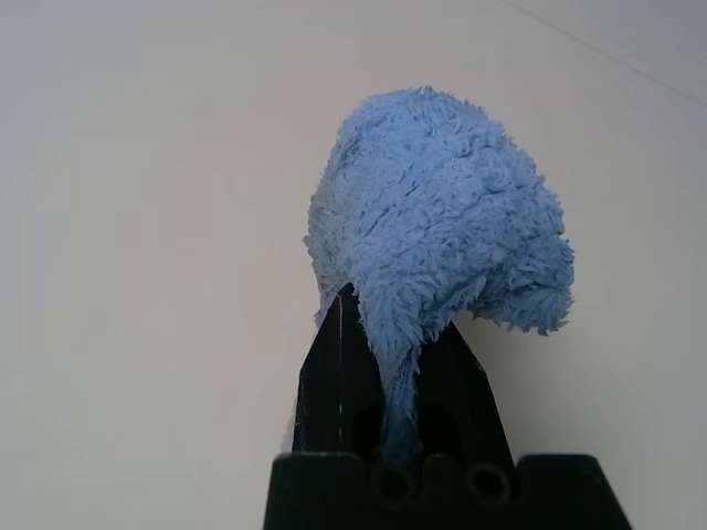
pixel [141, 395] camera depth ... 9 inches
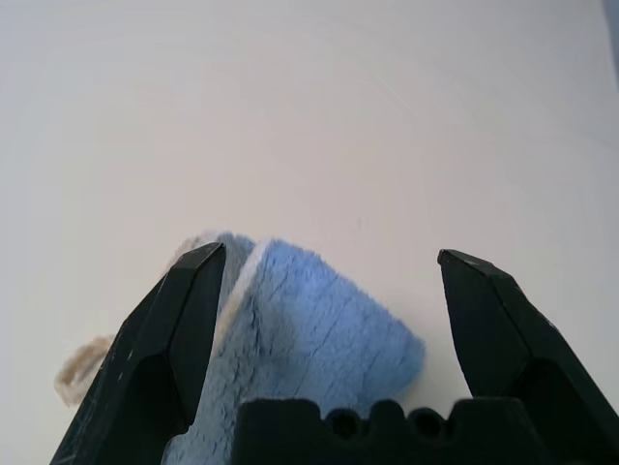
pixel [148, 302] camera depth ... 3 inches
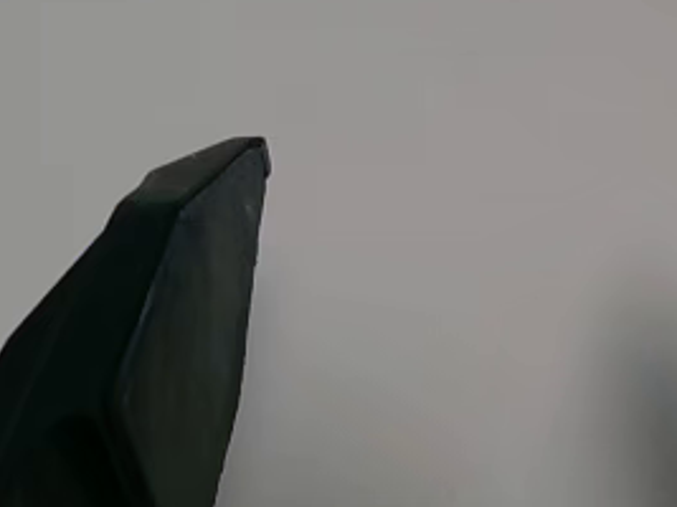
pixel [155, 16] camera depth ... 9 inches
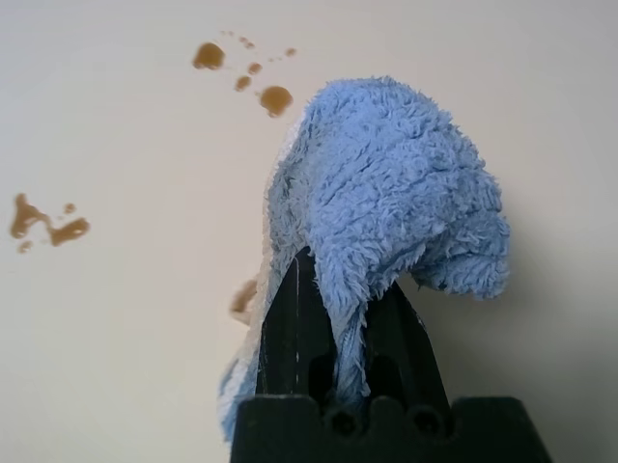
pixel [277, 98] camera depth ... 10 inches
